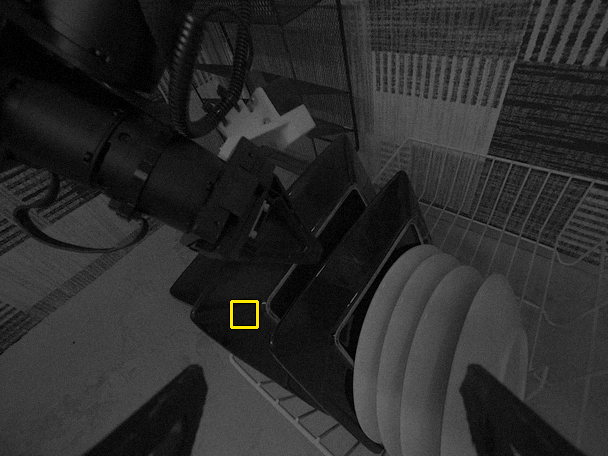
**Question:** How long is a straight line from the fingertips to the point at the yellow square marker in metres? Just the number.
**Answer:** 0.138

